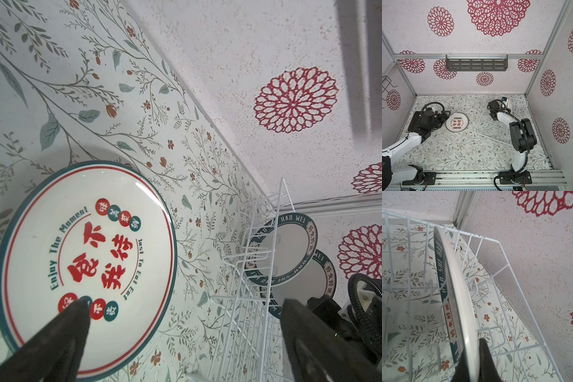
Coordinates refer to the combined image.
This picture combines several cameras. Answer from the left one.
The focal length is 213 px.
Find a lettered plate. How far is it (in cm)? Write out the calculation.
Location: (86, 264)
Edges: (7, 228), (168, 304)
Apparent size = sqrt((168 - 7)^2 + (304 - 228)^2) = 178 px
Physical size: about 19.5 cm
Depth = focal length * physical size / apparent size = 213 * 19.5 / 178 = 23.3 cm
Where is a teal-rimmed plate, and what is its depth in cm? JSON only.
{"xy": [314, 281], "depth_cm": 45.7}
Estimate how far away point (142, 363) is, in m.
0.262
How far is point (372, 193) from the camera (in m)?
0.706
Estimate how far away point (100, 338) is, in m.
0.222
